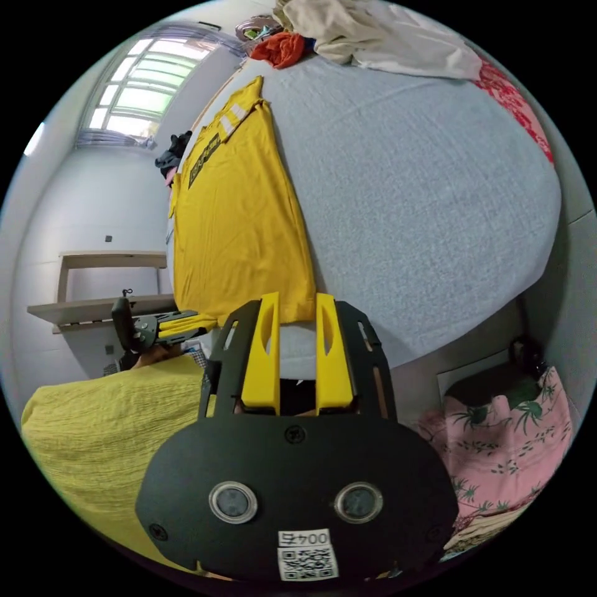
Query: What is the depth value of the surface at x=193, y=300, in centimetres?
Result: I'd say 52.8 cm.
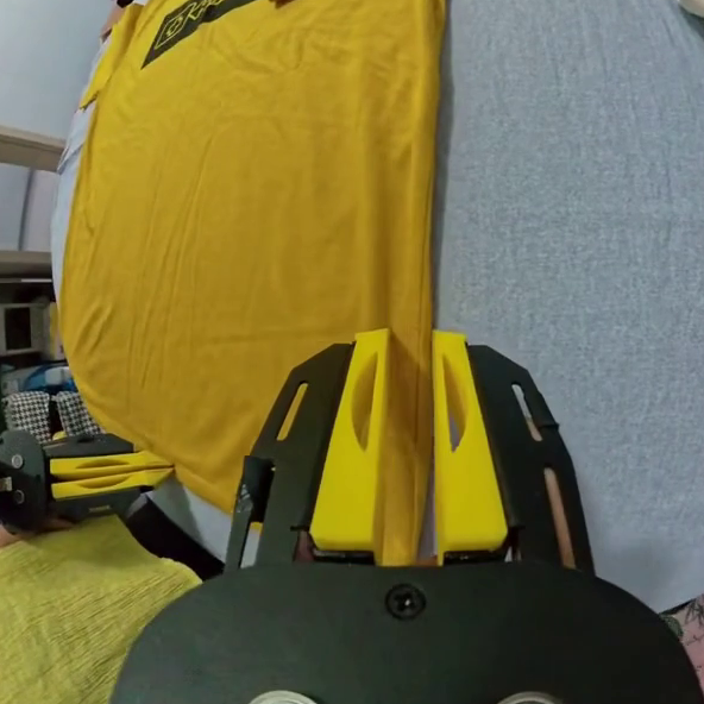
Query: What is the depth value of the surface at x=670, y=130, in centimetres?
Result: I'd say 13.1 cm.
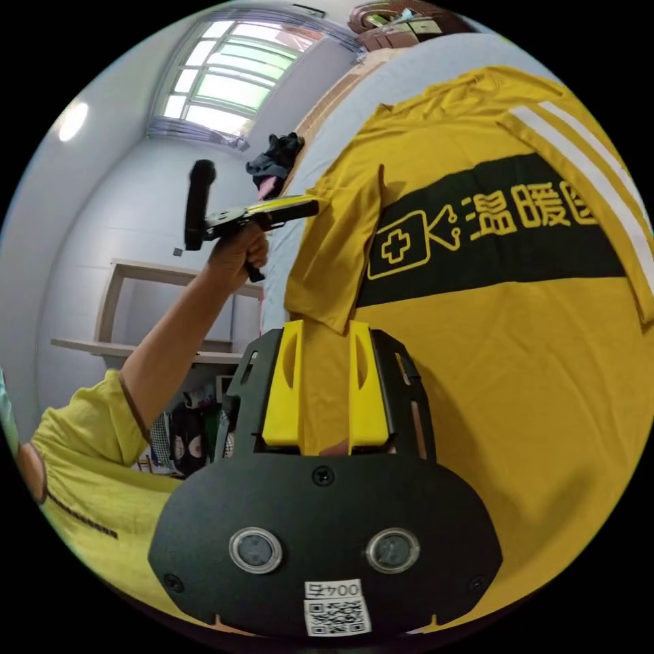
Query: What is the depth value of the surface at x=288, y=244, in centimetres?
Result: I'd say 46.9 cm.
